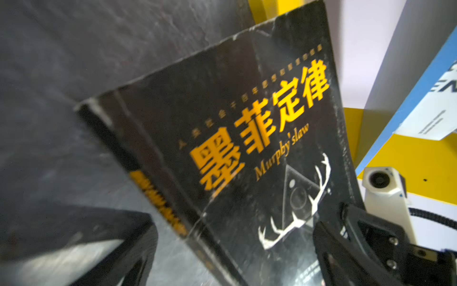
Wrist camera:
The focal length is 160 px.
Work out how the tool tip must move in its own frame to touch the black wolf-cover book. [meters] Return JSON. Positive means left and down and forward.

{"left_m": 0.002, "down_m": -0.056, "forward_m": 0.015}

